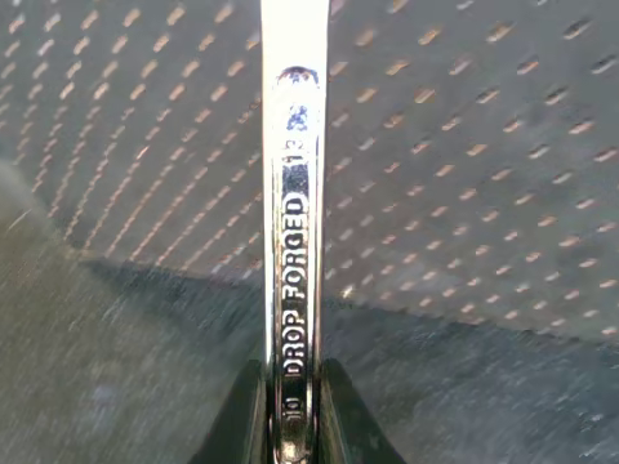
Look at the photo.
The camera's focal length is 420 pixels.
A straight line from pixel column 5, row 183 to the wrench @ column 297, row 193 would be 51.1 centimetres long.
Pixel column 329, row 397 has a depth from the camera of 8.0 centimetres.
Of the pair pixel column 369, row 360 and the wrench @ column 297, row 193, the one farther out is pixel column 369, row 360.
